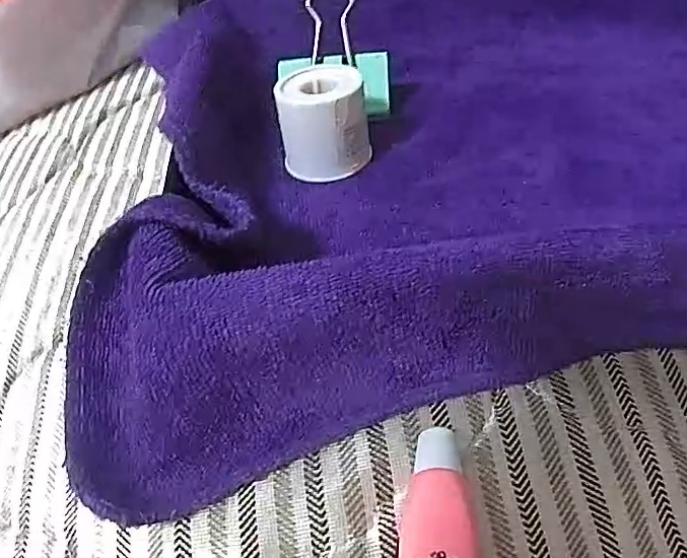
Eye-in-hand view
The surface at column 283, row 41 sits 270 mm from the camera.
Checking the surface at column 21, row 235 against the surface at column 487, row 255, the one with less depth is the surface at column 487, row 255.
The segment joining the surface at column 283, row 41 and the surface at column 154, row 493 has a length of 209 mm.
